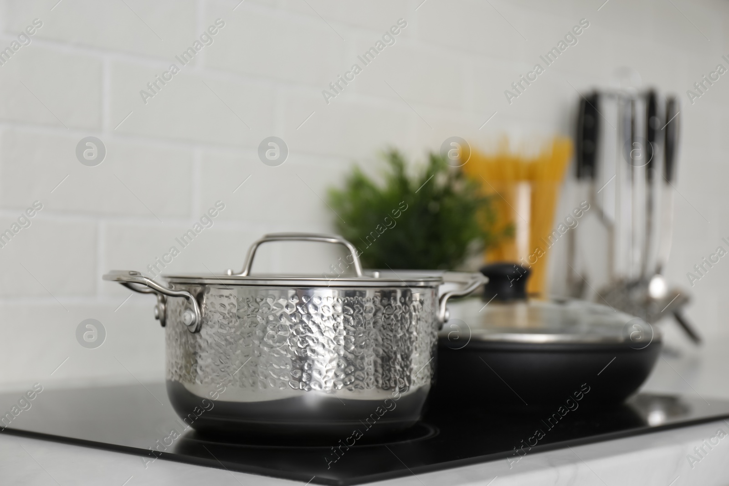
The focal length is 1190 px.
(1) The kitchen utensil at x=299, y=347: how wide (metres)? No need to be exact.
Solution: 0.21 meters
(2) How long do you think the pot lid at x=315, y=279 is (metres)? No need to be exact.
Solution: 0.22 meters
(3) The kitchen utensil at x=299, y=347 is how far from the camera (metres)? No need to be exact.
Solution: 0.93 meters
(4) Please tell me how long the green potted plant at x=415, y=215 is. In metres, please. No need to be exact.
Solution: 0.25 meters
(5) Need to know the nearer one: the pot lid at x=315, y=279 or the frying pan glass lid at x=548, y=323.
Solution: the pot lid
